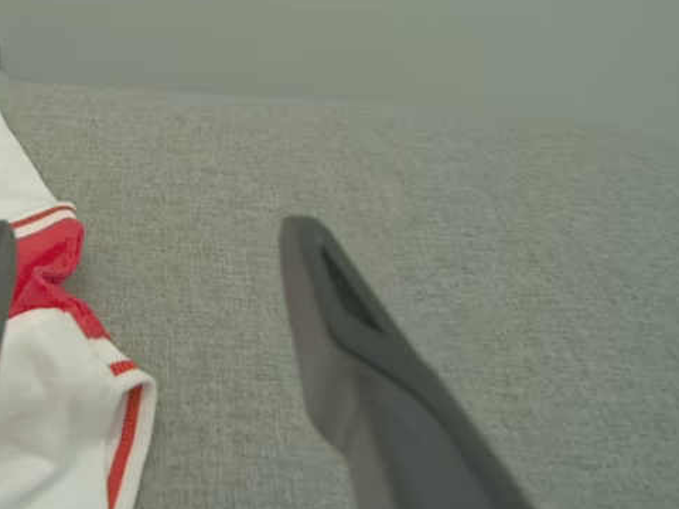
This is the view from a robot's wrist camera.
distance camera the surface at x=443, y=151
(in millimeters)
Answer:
316 millimeters
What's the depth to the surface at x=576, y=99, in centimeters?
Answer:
68.3 centimeters
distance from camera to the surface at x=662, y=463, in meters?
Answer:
0.224 meters
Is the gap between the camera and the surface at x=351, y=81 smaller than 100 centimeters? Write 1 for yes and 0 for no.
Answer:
1
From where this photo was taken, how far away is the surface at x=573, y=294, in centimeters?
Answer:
26.7 centimeters
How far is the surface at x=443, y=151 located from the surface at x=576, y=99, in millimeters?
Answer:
410 millimeters
